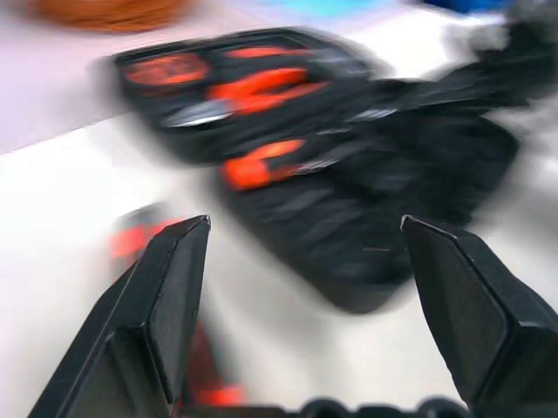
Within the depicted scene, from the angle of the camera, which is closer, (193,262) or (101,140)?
(193,262)

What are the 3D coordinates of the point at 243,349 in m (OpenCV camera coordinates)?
(-0.016, 0.064, 0.154)

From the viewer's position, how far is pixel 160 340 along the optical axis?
0.206ft

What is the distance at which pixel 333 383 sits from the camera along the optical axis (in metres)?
0.15

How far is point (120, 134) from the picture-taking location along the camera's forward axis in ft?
0.83

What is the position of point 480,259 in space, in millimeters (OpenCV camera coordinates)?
(43, 10, 71)

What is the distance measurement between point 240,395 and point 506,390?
10.5cm

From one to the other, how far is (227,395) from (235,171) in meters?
0.12

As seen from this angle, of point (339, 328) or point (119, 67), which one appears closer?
point (339, 328)

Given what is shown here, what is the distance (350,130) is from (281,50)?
0.13 m

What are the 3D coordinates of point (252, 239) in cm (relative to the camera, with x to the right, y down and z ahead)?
(-1.5, 1.8, 19.9)

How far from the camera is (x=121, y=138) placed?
24.9 cm

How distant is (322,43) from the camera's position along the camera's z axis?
0.36 metres

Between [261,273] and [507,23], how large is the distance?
24.2 centimetres

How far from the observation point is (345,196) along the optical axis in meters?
0.21

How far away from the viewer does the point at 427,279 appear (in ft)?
0.29

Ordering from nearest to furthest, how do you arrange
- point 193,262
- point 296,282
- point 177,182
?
point 193,262
point 296,282
point 177,182

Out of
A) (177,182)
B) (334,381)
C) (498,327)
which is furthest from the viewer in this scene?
(177,182)

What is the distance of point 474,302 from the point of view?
0.07 meters

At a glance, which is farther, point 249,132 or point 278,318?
point 249,132

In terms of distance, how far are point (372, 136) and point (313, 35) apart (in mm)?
187

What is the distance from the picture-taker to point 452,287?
0.08m

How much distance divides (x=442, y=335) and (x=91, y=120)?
27.5 centimetres
